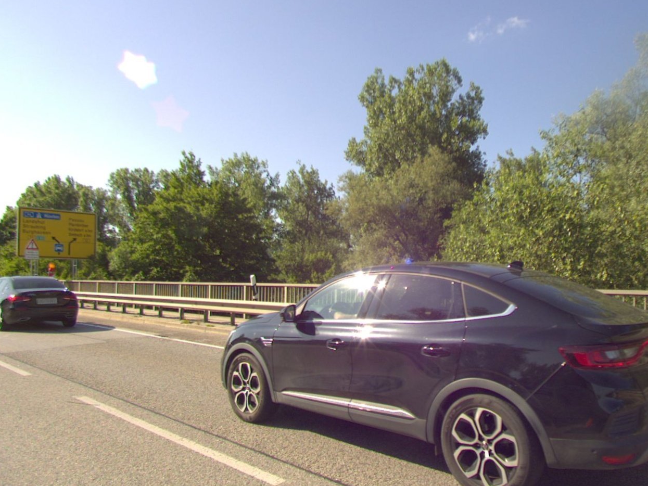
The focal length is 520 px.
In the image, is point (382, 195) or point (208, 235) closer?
point (208, 235)

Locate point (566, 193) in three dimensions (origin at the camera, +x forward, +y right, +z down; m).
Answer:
(9.39, 4.57, -0.92)

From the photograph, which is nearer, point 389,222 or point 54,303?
point 54,303

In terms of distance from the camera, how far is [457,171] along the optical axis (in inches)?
1704

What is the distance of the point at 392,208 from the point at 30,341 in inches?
1156

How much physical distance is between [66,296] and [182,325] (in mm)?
3148

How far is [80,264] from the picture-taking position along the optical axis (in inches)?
1426

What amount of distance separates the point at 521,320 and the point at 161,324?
43.3ft

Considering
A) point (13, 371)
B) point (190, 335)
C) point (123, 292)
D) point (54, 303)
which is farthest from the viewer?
point (123, 292)

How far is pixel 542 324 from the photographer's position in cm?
303

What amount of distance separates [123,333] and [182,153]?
69.2 ft

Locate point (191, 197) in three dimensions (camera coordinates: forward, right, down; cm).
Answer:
(3049, -735, -250)

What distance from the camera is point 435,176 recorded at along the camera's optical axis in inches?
1426

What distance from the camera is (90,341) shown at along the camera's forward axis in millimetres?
12244

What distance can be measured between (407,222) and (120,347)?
30.3 metres

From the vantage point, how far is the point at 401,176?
125 ft

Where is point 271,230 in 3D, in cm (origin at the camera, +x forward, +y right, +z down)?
(3783, -360, -87)

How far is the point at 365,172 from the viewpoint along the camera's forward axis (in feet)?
169

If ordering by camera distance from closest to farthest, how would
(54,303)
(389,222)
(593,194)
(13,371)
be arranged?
1. (13,371)
2. (593,194)
3. (54,303)
4. (389,222)

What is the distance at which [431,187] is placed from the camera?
1422 inches

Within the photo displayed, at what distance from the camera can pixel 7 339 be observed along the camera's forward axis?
12798mm

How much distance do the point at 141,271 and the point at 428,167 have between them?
19981 millimetres

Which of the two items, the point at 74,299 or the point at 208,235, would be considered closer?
the point at 74,299
